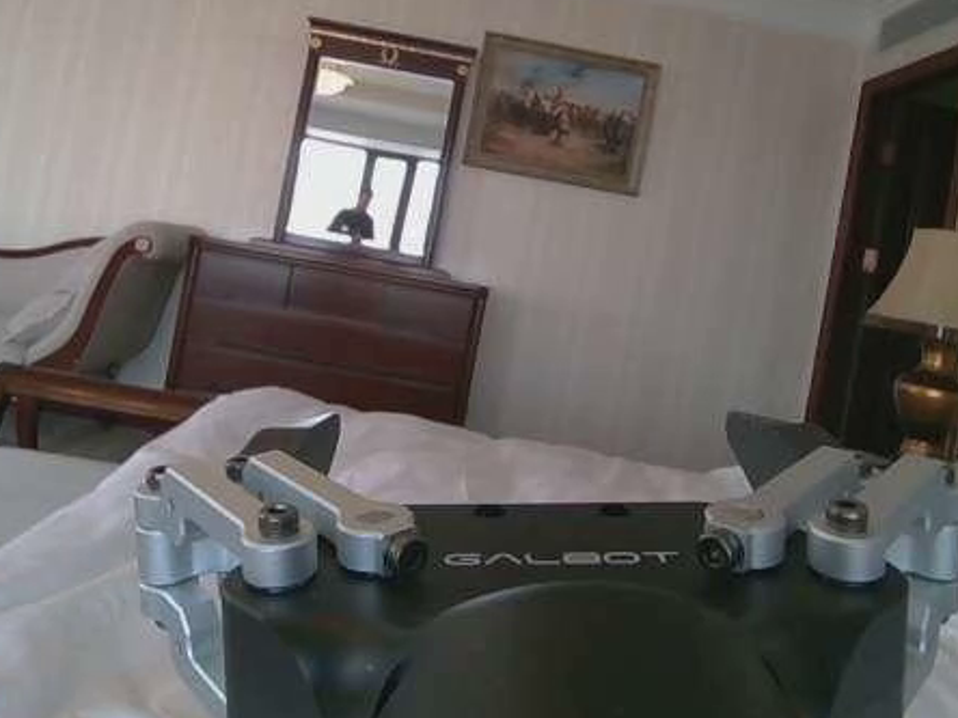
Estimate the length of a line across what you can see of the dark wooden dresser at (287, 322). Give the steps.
True size: about 109.1 cm
Opposite edges: (180, 309), (476, 346)
Apparent size = sqrt((476 - 180)^2 + (346 - 309)^2) = 298 px
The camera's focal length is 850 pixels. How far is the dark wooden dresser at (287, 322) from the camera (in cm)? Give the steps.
Distance = focal length * true size / apparent size = 850 * 109.1 / 298 = 311.2 cm
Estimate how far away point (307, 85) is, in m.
3.535
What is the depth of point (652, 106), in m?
3.694
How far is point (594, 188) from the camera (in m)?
3.668
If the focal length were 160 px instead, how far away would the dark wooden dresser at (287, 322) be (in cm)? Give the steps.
Distance = focal length * true size / apparent size = 160 * 109.1 / 298 = 58.6 cm
